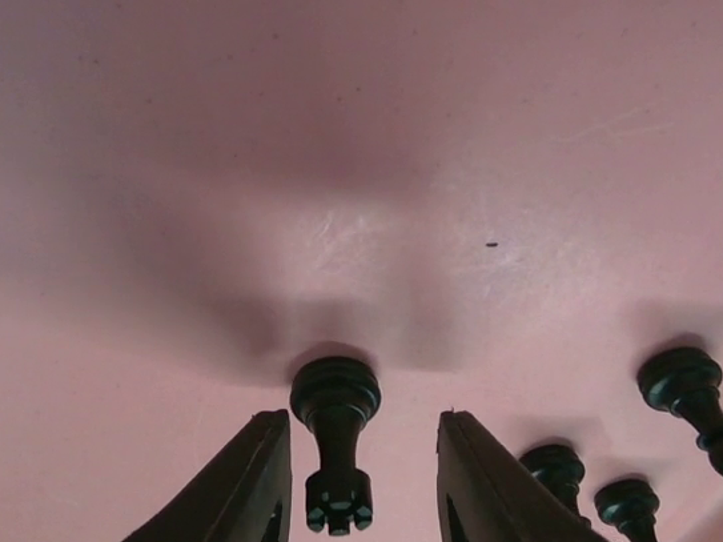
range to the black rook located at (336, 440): 3.6in.
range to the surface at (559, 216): 3.3in.
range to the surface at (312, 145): 2.9in.
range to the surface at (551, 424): 4.6in.
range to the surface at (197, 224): 3.2in.
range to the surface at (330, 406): 3.8in.
